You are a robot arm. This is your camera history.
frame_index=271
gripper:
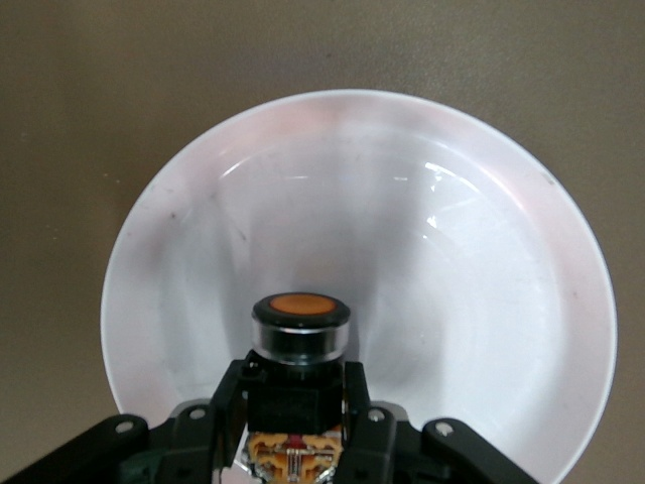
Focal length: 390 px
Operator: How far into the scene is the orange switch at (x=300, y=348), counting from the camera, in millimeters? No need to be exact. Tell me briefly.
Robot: Roughly 129 millimetres.
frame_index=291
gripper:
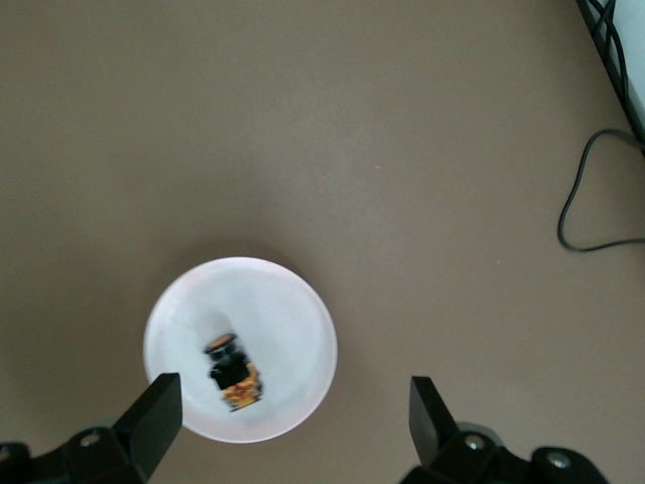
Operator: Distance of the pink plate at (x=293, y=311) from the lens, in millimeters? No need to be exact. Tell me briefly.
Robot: 392 millimetres.
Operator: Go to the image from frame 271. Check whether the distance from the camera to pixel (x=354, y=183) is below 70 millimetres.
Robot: Nope
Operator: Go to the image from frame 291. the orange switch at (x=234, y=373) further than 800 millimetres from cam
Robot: Nope
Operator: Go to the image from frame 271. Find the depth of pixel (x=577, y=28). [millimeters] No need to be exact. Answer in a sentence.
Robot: The depth is 129 millimetres.
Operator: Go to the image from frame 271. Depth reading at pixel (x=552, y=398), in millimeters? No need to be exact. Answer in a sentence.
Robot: I'd say 148 millimetres.
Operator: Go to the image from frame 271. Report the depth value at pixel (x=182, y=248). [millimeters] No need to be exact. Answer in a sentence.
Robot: Its depth is about 151 millimetres.
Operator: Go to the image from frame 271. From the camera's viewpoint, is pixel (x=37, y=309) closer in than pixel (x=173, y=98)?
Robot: Nope
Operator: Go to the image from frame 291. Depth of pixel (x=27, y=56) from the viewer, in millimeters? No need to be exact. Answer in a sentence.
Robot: Pixel (x=27, y=56) sits about 369 millimetres away.
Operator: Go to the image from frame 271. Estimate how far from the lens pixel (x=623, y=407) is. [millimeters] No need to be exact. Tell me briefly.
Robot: 157 millimetres or so.
